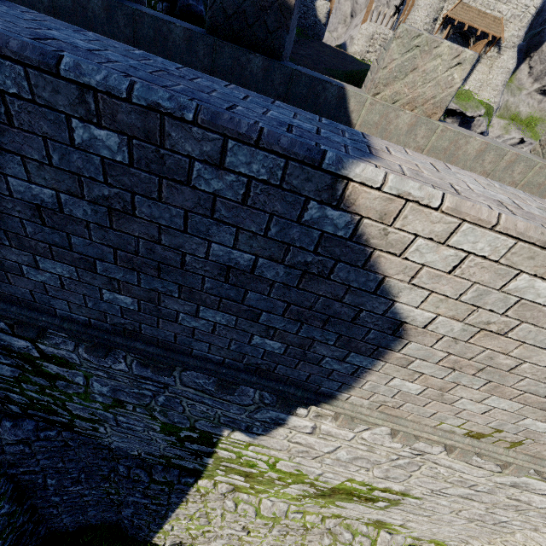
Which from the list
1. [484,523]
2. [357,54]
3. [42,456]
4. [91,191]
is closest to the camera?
[91,191]

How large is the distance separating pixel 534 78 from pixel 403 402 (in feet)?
153

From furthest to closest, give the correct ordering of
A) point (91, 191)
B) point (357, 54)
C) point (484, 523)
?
point (357, 54) → point (484, 523) → point (91, 191)

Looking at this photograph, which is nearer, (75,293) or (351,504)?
(75,293)

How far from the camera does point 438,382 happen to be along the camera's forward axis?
107 inches

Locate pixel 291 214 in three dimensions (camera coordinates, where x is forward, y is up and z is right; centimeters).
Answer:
(180, 39, 12)

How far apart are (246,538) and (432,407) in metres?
11.3

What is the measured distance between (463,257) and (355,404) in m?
2.19

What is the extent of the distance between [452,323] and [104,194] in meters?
2.81

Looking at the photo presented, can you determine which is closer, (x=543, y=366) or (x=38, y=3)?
(x=543, y=366)

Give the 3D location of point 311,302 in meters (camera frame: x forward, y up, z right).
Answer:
(2.28, -0.25, 0.32)

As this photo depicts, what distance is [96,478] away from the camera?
8703 millimetres

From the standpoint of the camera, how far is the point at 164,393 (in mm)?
4996

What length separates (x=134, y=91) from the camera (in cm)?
148

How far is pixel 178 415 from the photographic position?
5562 mm

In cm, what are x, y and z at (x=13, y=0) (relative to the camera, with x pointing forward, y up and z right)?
(449, 449, -427)

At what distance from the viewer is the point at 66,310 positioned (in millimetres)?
2879

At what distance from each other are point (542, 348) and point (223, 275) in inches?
105

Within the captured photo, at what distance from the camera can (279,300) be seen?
7.63ft

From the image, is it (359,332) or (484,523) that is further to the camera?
(484,523)

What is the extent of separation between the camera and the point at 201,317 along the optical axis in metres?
2.63

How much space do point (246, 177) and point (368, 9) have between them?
39023mm

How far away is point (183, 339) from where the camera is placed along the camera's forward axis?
9.55 feet
